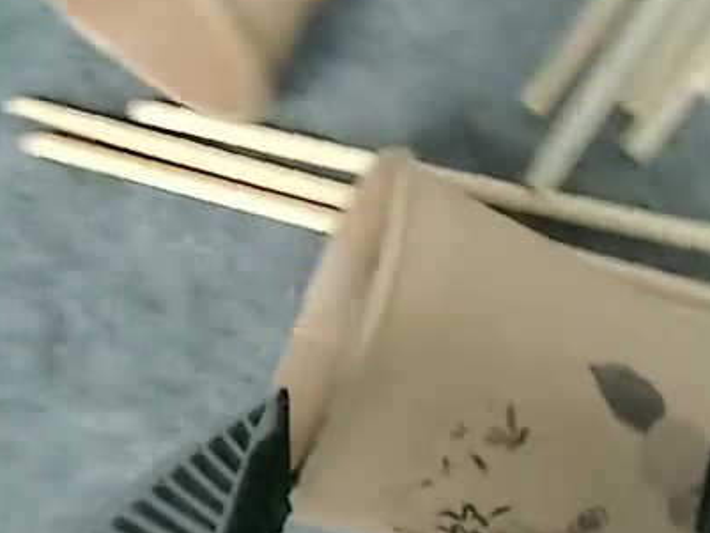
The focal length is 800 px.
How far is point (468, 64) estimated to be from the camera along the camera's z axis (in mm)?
184

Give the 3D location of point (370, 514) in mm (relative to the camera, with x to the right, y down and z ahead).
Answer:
(2, 38, 123)

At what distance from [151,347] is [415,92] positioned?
8.3cm

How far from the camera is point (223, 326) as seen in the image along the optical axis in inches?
7.10

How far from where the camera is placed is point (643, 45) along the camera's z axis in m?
0.18

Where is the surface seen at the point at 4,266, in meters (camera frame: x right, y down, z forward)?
(-0.079, 0.000, 0.179)

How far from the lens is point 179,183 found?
0.18 meters

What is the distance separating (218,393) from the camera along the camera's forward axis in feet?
0.59

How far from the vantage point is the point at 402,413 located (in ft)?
0.38

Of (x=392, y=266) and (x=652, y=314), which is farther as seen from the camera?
(x=652, y=314)

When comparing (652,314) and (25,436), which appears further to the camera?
(25,436)

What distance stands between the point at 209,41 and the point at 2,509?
113 millimetres

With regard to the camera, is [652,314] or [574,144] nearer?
[652,314]

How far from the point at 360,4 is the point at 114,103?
0.06 m

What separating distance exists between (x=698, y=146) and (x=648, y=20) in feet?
0.10

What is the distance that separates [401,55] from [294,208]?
0.04 metres

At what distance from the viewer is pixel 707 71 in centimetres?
18.4

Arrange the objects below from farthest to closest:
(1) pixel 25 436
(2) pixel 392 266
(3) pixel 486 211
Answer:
1. (1) pixel 25 436
2. (3) pixel 486 211
3. (2) pixel 392 266

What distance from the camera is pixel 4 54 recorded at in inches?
7.10

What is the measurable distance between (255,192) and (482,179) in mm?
51

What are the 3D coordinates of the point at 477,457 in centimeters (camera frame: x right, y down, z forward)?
(1.8, 2.9, 11.9)

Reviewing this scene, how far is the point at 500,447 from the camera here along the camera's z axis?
12.0 centimetres

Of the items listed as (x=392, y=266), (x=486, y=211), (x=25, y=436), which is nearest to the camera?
(x=392, y=266)
